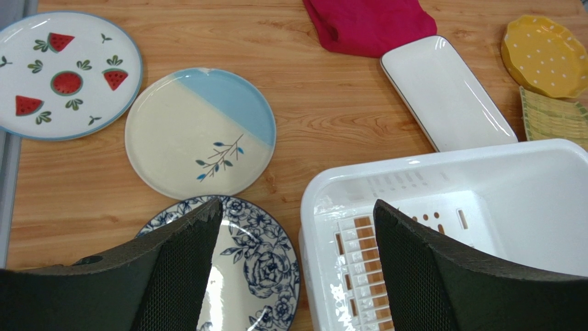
the strawberry-print plate @ (65,75) breadth: 4 cm
